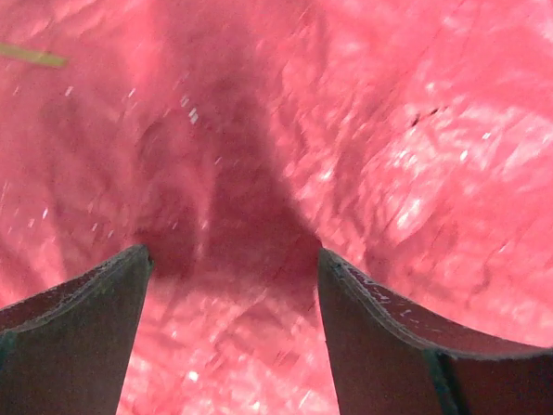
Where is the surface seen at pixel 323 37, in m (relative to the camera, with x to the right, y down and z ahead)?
(0.015, -0.056, 0.133)

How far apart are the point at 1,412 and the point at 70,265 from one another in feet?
0.30

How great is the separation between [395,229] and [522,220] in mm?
43

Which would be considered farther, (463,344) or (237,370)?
(237,370)

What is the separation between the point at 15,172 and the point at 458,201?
157mm

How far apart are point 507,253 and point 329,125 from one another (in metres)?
0.08

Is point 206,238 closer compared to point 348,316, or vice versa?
point 348,316

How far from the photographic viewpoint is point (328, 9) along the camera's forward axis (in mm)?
131

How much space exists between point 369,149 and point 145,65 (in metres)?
0.08

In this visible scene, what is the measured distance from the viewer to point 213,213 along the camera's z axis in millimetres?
145

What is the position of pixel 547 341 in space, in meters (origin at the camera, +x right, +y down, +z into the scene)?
(0.100, 0.049, 0.154)

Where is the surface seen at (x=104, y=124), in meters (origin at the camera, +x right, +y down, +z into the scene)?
(-0.059, -0.028, 0.133)

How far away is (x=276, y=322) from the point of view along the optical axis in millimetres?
161

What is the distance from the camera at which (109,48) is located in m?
0.13

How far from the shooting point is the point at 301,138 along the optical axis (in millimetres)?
142

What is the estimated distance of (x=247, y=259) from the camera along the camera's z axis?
0.495 ft

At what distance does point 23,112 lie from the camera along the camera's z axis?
128mm

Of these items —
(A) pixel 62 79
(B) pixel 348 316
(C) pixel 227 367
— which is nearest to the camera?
(B) pixel 348 316

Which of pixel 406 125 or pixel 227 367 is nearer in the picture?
pixel 406 125

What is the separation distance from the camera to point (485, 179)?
0.475 ft

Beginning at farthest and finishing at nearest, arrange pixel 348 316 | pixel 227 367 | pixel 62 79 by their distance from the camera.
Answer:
pixel 227 367, pixel 62 79, pixel 348 316

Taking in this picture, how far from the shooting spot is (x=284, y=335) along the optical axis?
16.3 centimetres

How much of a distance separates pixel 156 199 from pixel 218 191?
0.074ft
